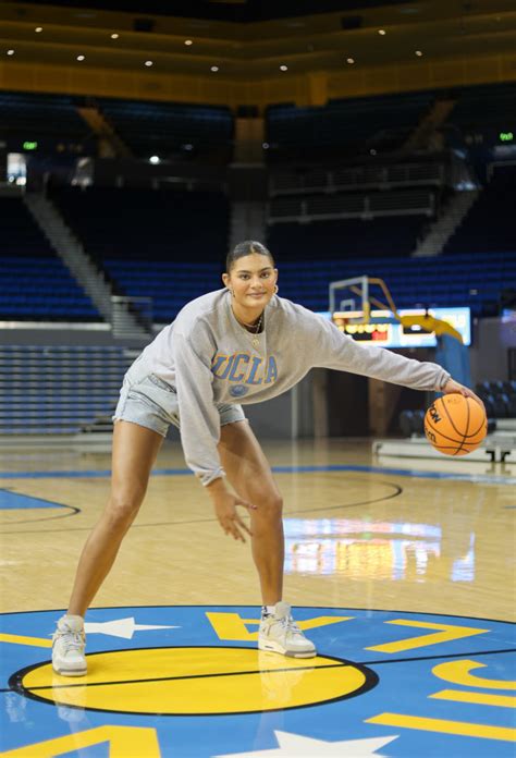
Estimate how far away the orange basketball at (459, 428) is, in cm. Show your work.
Opposite edges: (424, 424), (487, 424)
True size ≈ 25.0 cm
Size in the image = 487 − 424 = 63 px
Focal length ≈ 1040 px
Distance from the camera = focal length × true size / size in the image = 1040 × 25.0 / 63 = 412.7 cm
